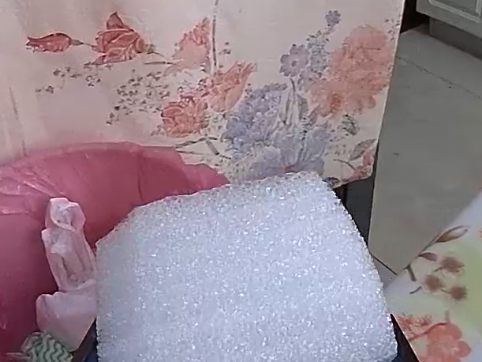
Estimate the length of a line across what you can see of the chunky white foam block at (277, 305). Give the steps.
Actual size ≈ 6.2 cm
Opposite edges: (98, 351), (379, 280)
Size in the image = √((379 − 98)² + (351 − 280)²) = 290 px
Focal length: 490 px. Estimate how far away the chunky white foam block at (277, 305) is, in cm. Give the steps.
Distance from the camera = focal length × actual size / size in the image = 490 × 6.2 / 290 = 10.5 cm
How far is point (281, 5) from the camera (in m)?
0.443
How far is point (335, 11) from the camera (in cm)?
48.9
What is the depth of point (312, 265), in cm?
10.3
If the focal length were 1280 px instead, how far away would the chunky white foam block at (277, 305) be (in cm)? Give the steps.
Distance from the camera = focal length × actual size / size in the image = 1280 × 6.2 / 290 = 27.4 cm
